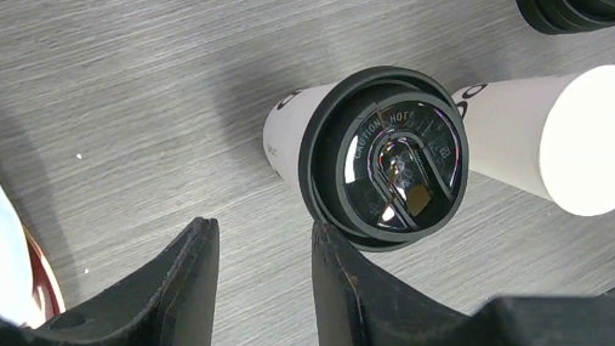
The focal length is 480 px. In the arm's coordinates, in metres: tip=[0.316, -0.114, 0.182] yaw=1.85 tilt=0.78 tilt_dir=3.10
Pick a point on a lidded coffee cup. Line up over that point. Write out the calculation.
Lidded coffee cup: pixel (382, 160)
Going straight down, the gripper lands at: (187, 161)
Gap right in the image ≈ 0.071 m
Gap up in the image ≈ 0.013 m
Image right, in the arm's axes = (cos(yaw), sin(yaw)) = (cos(1.85), sin(1.85)) = (-0.276, 0.961)
Image up, in the arm's axes = (-sin(yaw), cos(yaw)) = (-0.961, -0.276)
Move = gap right × image right + gap up × image up = 0.071 × (-0.276, 0.961) + 0.013 × (-0.961, -0.276) = (-0.032, 0.065) m
Target = tip + move = (0.316, -0.114) + (-0.032, 0.065) = (0.284, -0.049) m
Length of the move = √((-0.032)² + 0.065²) = 0.072 m
Lined up before moving (within 0.02 m)? 0.072 ≥ 0.02, so no
